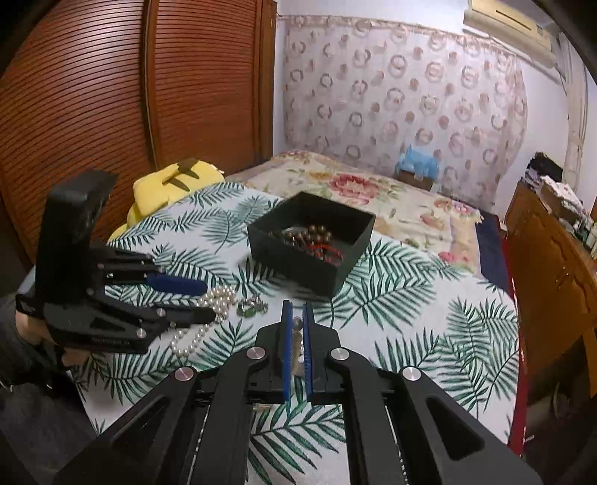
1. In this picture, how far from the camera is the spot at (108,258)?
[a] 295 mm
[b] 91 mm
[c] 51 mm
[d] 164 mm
d
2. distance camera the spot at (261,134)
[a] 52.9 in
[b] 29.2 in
a
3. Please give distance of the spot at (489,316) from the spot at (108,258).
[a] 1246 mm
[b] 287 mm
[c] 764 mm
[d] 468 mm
d
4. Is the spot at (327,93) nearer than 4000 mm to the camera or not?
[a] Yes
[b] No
a
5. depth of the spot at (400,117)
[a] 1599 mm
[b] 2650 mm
a
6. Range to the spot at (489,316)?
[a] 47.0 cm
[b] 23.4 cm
b
